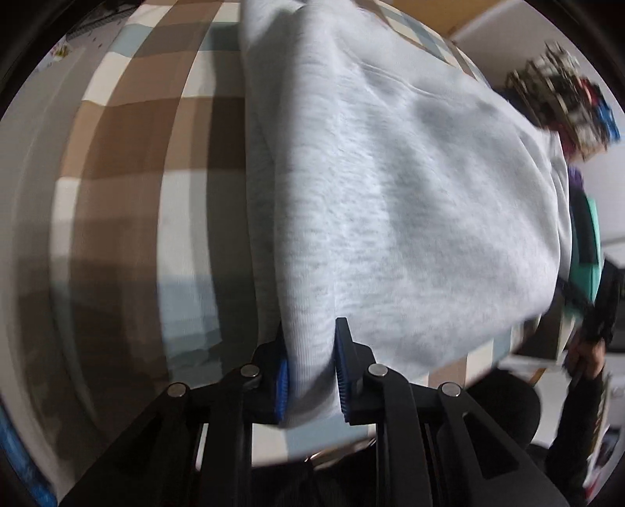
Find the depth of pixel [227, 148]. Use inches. 4.5 in or so.
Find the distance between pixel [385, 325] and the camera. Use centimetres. 12.5 cm from the camera.
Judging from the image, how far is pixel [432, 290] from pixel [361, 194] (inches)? About 2.9 in, straight-line.
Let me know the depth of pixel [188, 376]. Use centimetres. 10.4 cm from the camera.
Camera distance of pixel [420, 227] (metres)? 0.135 m or so.
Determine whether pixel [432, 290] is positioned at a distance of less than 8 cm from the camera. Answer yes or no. No.
